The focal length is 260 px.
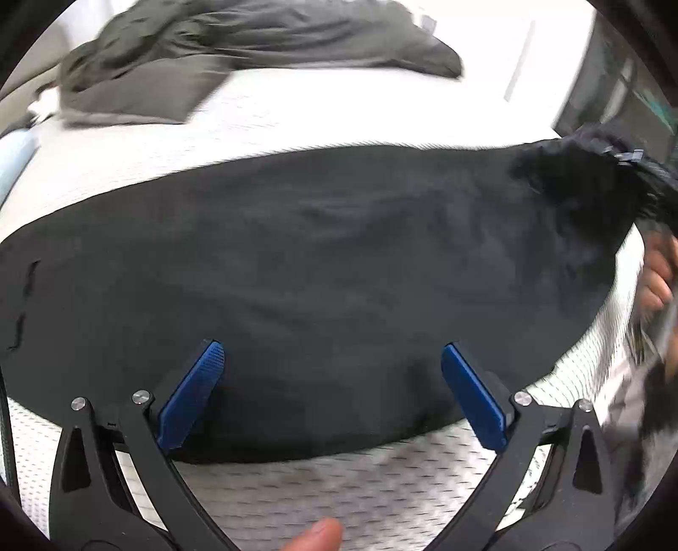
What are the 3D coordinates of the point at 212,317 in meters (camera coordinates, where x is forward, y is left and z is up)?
(0.153, 0.076, -0.030)

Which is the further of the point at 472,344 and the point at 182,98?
the point at 182,98

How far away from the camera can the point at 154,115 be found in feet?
1.116

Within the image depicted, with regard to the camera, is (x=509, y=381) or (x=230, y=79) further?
(x=230, y=79)

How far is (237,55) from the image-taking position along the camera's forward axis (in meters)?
0.534

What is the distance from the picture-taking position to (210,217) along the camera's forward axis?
0.650 ft

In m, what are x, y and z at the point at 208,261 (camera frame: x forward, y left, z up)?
(0.176, 0.090, 0.007)

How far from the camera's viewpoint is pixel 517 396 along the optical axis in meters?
0.066

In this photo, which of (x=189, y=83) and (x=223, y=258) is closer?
(x=223, y=258)

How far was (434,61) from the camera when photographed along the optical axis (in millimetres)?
808

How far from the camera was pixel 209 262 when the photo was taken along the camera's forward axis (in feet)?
0.577

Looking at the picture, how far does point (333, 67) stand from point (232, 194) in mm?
744

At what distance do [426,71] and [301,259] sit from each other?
1.158 meters

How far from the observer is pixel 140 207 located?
198mm

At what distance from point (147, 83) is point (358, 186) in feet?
1.692

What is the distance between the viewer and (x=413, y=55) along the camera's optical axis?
2.499 feet

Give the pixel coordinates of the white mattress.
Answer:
[297,114]

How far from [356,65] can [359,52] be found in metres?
0.064
